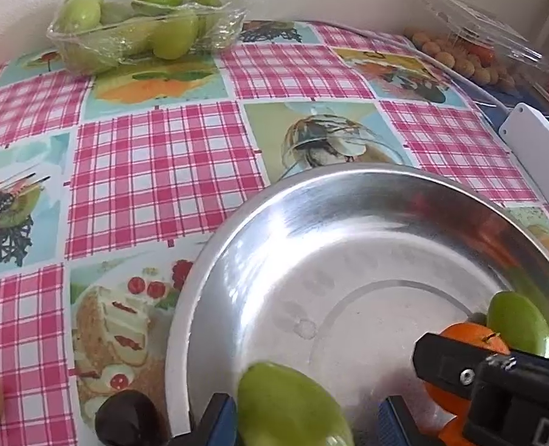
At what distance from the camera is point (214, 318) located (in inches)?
5.99

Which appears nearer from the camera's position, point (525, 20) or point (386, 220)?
point (386, 220)

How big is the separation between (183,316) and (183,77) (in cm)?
23.8

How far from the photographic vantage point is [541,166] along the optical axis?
0.291 m

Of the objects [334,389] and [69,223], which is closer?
[334,389]

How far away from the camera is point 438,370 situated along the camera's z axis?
11.6 centimetres

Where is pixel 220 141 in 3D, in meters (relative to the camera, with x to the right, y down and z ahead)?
(-0.037, -0.057, 0.256)

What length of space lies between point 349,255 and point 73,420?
16.7 cm

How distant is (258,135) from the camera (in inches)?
10.42

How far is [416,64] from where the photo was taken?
0.410 metres

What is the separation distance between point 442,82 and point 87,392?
437 mm

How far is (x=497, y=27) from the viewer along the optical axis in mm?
364

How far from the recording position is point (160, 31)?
29.6 centimetres

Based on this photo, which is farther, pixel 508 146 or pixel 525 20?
pixel 525 20

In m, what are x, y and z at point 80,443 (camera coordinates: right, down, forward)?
(-0.089, 0.091, 0.127)

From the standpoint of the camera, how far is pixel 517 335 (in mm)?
156

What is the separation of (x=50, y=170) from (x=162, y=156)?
0.266 ft

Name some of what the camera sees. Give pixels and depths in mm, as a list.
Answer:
- green fruit (293,433): 108 mm
- white box (548,157): 282 mm
- dark fruit (130,423): 121 mm
- steel bowl (272,240): 186 mm
